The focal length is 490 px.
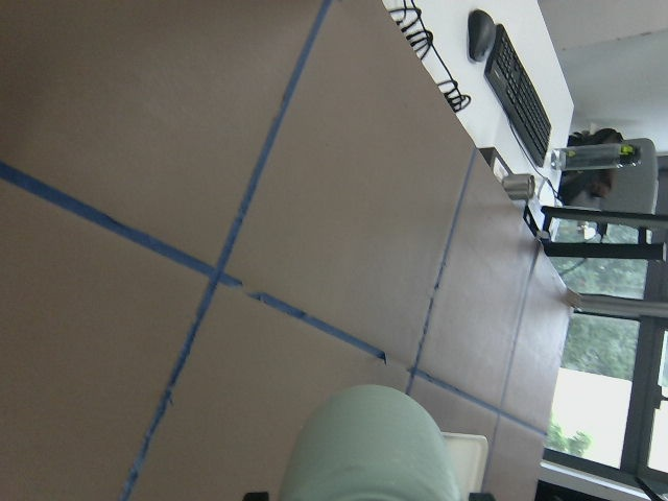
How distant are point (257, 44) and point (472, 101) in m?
0.665

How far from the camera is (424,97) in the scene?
28.97 inches

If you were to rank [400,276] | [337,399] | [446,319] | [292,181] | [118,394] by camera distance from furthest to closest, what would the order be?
[446,319]
[400,276]
[292,181]
[118,394]
[337,399]

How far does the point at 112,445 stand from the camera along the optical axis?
40.0 centimetres

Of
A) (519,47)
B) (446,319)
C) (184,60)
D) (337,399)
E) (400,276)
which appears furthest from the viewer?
(519,47)

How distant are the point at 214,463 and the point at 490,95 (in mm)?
970

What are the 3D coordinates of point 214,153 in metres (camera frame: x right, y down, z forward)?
(-0.114, -0.094, 0.461)

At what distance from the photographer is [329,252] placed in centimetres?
59.2

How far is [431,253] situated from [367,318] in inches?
7.63

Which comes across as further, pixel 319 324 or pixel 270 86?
pixel 319 324

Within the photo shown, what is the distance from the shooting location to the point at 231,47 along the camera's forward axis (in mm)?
471

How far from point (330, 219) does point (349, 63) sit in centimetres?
19.4

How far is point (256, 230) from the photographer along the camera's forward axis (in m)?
0.501

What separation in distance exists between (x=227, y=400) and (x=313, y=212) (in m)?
0.226

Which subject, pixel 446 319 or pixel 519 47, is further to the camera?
pixel 519 47

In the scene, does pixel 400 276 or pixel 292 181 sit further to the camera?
pixel 400 276

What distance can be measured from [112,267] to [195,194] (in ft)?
0.332

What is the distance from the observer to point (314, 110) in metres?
0.557

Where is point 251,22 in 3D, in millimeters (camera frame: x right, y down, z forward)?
(-84, -232, 487)

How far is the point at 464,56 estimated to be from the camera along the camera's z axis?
988 mm

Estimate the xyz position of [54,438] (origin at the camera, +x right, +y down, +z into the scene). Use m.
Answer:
(-0.210, 0.139, 0.363)

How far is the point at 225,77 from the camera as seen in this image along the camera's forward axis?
1.538 feet

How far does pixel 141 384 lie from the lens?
1.367 feet
